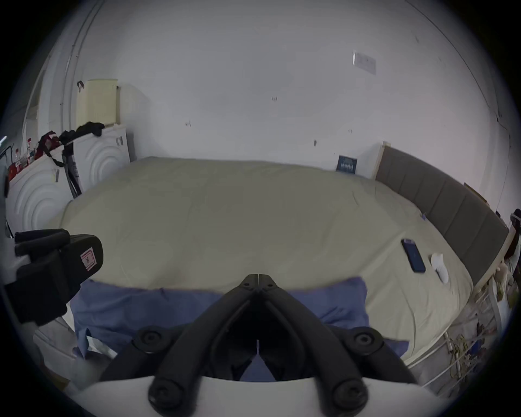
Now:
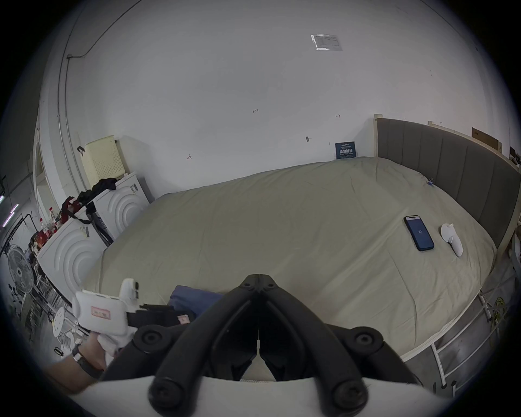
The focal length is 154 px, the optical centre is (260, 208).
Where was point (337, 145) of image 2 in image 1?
[340, 157]
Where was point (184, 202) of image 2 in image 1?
[170, 169]
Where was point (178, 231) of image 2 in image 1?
[159, 197]
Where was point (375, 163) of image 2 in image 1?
[374, 185]
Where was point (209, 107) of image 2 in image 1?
[229, 79]
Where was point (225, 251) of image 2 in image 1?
[218, 233]
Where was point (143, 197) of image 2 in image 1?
[126, 154]
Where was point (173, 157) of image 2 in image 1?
[171, 119]
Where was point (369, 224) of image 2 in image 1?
[372, 238]
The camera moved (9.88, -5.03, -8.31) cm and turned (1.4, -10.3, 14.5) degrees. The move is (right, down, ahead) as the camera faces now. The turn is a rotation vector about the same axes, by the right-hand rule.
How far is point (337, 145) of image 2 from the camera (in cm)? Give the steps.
Same point in image 1: (340, 157)
Lens distortion: too large to triangulate
Estimated depth ≈ 106.2 cm
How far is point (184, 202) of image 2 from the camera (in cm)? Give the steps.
Same point in image 1: (170, 169)
Lens distortion: too large to triangulate
Estimated depth ≈ 98.3 cm
